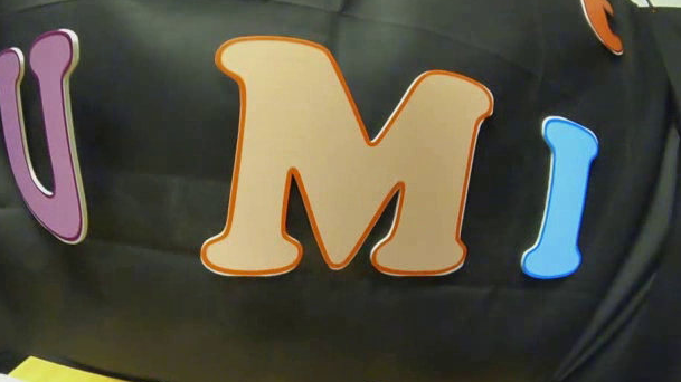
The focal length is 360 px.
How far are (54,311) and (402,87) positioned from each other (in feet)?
1.712

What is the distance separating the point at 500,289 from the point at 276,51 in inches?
16.22

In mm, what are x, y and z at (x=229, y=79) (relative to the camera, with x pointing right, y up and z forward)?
(-102, 127, 323)

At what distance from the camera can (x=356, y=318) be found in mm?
388

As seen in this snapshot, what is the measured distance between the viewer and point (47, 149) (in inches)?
11.37

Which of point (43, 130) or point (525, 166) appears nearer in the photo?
point (43, 130)

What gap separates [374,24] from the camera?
35.0cm

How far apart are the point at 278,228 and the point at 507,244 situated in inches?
11.10

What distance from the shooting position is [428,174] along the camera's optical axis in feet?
1.226

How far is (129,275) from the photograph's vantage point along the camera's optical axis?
335 millimetres

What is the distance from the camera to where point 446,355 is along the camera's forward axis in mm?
425

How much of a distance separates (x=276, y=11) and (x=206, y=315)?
389 millimetres

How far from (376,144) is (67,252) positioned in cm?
37.4

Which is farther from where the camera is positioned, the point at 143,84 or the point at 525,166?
the point at 525,166

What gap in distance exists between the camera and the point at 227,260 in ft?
1.137

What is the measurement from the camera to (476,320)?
42.3 cm

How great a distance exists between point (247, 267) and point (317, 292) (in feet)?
0.274

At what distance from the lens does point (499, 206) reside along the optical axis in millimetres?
404

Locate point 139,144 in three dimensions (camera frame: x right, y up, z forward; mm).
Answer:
(-193, 58, 309)

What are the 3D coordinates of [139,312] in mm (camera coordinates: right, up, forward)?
(-234, -158, 348)
